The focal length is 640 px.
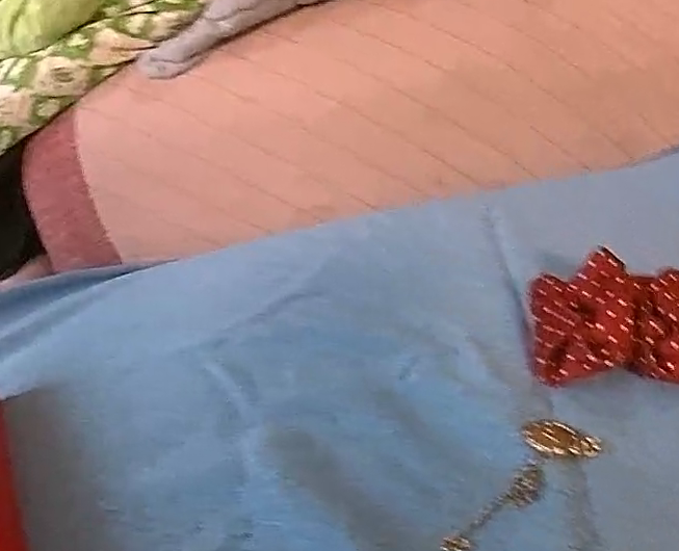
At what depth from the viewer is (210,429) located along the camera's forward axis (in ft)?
1.03

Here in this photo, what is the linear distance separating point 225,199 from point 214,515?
0.36m

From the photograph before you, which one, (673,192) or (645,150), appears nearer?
(673,192)

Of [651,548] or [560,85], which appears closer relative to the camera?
[651,548]

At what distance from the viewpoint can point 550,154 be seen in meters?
0.53

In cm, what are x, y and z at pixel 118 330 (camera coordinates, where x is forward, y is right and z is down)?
(45.3, -16.3, 3.6)

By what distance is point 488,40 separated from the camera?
520 millimetres

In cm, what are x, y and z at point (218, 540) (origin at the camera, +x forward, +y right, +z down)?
(24.4, -4.9, 10.8)

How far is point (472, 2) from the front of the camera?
1.719 feet

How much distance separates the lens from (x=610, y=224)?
1.354 feet

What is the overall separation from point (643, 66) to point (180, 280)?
1.453 ft

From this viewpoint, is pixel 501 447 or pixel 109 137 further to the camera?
pixel 109 137

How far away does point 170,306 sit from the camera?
463mm

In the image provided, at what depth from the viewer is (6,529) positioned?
250mm

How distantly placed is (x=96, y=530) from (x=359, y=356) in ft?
0.53

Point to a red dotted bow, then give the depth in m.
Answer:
(624,317), 0.257 m

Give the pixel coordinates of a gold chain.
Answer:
[515,494]

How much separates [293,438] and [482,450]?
0.09 m

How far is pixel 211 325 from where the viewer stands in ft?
1.35
